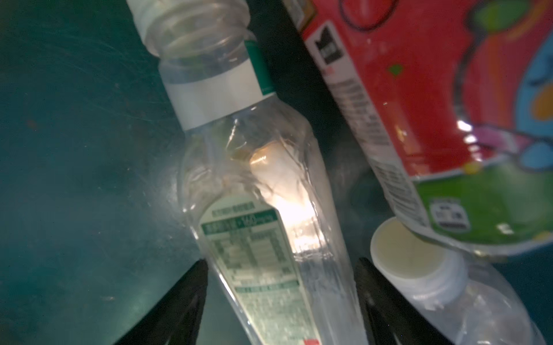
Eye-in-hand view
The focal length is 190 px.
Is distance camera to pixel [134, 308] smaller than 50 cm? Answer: yep
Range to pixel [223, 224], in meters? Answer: Roughly 0.070 m from the viewpoint.
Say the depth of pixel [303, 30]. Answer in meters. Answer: About 0.062 m.
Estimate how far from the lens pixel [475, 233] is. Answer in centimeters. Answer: I'd say 6.2 cm.
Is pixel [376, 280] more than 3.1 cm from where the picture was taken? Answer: yep
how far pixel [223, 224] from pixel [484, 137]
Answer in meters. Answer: It comes to 0.079 m.
